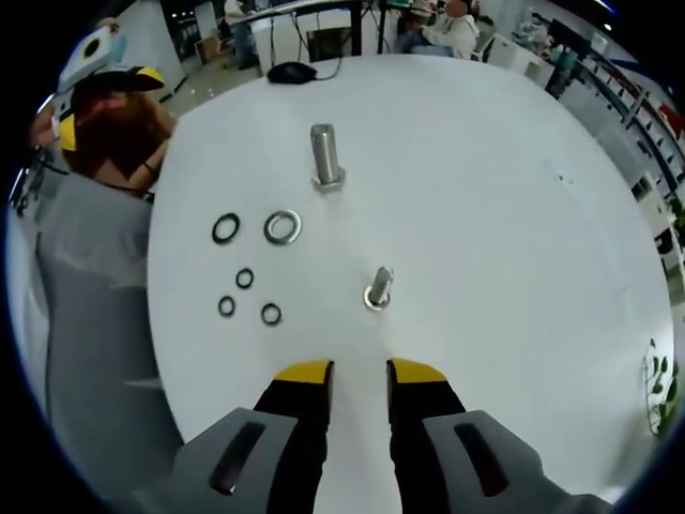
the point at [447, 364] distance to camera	15.0cm
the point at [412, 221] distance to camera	19.7cm
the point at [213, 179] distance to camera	23.1cm
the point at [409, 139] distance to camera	24.2cm
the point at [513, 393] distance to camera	13.4cm
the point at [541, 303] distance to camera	16.2cm
